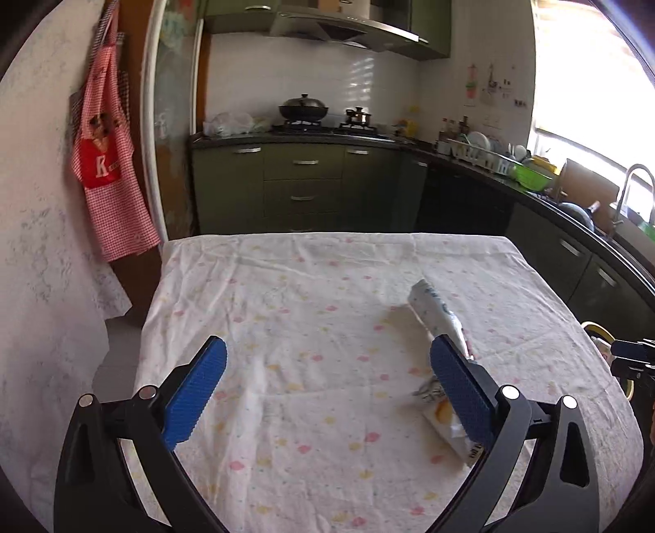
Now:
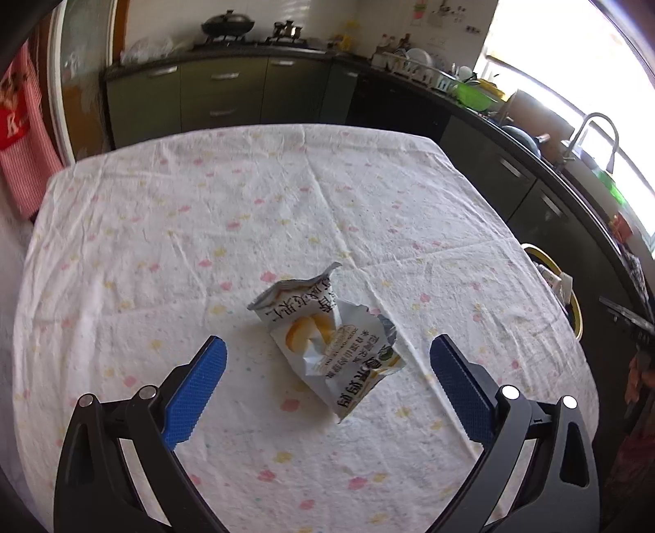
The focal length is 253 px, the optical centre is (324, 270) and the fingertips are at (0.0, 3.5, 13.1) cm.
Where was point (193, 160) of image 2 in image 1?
[328, 263]
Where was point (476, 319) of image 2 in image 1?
[550, 392]
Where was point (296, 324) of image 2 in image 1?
[442, 403]
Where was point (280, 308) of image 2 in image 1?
[434, 393]
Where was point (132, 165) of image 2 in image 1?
[269, 257]
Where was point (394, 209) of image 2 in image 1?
[489, 311]
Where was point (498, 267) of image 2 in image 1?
[564, 350]
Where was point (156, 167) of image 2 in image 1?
[294, 263]
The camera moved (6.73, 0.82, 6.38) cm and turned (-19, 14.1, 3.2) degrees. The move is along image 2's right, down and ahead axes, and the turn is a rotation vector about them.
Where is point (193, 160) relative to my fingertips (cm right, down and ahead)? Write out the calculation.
Match in image 1: (328, 263)
Lens distortion: too large to triangulate
Depth ≈ 23.2 cm
Right of the camera ≈ -14.4 cm
Down from the camera ≈ -12.1 cm
From the fingertips = (right, down, depth) - fingertips = (-14.4, -12.1, 23.2) - (0.0, 3.5, 13.1) = (-14.4, -15.6, 10.1) cm
Between the fingers? no
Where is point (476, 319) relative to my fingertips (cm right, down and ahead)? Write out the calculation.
Match in image 1: (550, 392)
Lens distortion: too large to triangulate
Depth ≈ 18.9 cm
Right of the camera ≈ 13.2 cm
Down from the camera ≈ 4.3 cm
From the fingertips = (right, down, depth) - fingertips = (13.2, 4.3, 18.9) - (0.0, 3.5, 13.1) = (13.2, 0.8, 5.8) cm
Between the fingers? no
